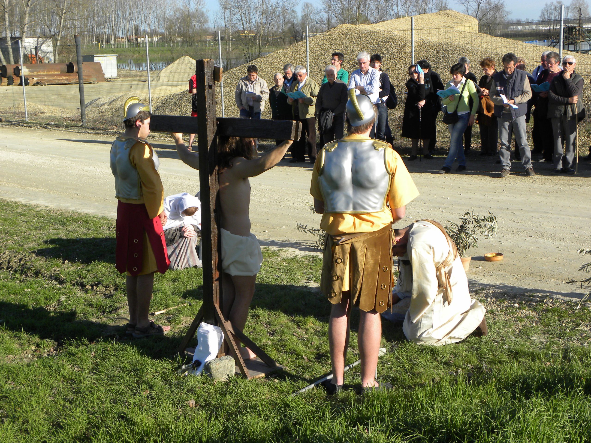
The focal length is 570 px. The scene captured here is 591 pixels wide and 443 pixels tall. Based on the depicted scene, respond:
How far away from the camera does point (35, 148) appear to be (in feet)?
51.2

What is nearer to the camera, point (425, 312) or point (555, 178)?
point (425, 312)

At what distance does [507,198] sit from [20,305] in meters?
6.89

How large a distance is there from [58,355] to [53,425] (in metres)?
1.06

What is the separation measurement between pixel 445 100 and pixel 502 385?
7.94m

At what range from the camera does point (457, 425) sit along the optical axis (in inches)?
114

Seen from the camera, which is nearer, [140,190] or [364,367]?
[364,367]

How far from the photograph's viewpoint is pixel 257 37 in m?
28.0

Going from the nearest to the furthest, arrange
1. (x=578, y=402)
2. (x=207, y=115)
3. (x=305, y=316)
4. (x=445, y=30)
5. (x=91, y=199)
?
(x=578, y=402), (x=207, y=115), (x=305, y=316), (x=91, y=199), (x=445, y=30)

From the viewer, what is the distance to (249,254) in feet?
13.1

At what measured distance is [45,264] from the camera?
646 cm

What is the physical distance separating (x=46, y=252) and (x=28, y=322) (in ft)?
6.61

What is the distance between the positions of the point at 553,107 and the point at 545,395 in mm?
7998

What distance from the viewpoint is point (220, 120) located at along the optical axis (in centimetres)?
384

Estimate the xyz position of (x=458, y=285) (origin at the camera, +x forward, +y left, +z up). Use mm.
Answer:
(4457, -1279, -505)

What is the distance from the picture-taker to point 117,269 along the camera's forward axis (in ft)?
15.0

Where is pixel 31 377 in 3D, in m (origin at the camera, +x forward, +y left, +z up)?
(3.97, 1.84, -1.09)

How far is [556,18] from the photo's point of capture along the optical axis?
748 inches

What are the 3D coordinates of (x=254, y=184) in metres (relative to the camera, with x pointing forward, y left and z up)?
(10.59, 0.77, 0.70)

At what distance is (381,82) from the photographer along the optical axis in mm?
11781

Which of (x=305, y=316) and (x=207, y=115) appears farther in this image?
(x=305, y=316)

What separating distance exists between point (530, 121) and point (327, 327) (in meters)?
12.3

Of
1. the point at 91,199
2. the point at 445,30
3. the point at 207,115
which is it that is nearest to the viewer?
the point at 207,115
